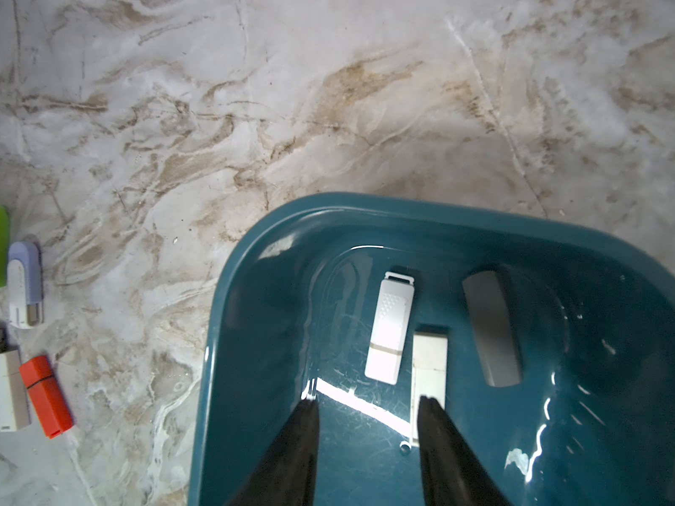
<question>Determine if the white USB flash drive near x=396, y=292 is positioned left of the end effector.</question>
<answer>no</answer>
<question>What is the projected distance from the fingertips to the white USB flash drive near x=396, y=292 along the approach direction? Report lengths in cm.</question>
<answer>The white USB flash drive near x=396, y=292 is 6.2 cm ahead.</answer>
